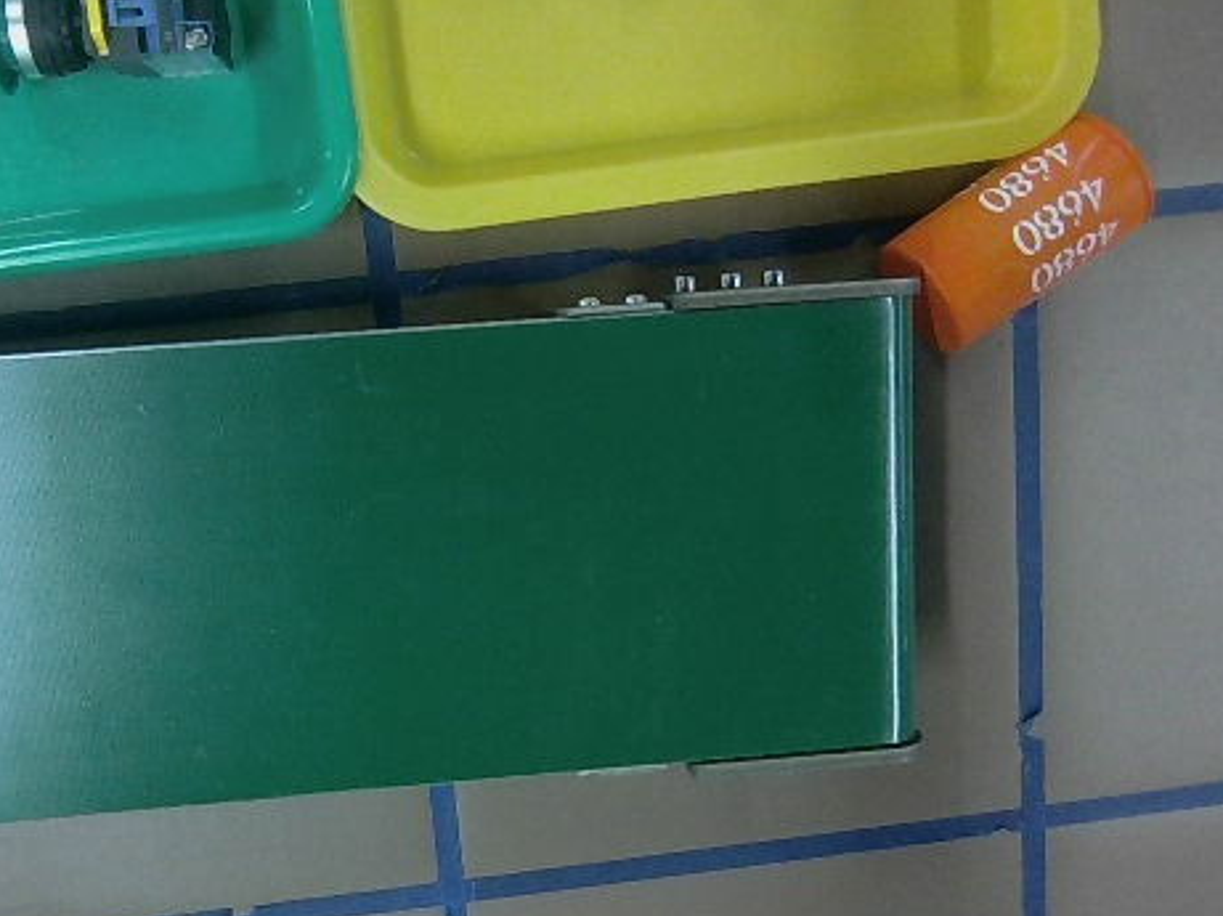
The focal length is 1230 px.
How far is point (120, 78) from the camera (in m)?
0.42
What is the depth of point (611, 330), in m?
0.38
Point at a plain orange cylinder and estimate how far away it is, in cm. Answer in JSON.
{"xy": [1070, 200], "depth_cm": 41.7}
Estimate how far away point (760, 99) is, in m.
0.44
